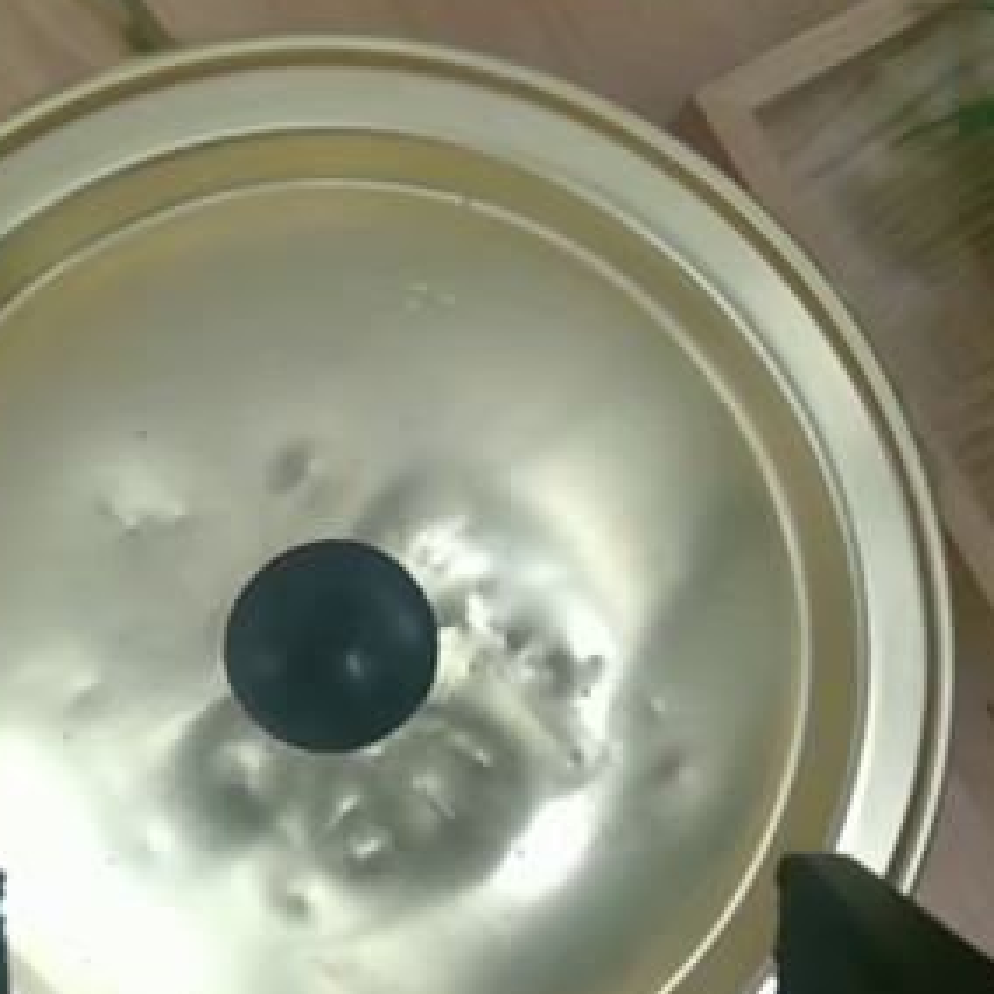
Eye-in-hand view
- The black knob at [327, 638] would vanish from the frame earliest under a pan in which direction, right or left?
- right
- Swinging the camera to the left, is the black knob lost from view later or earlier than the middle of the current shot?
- later
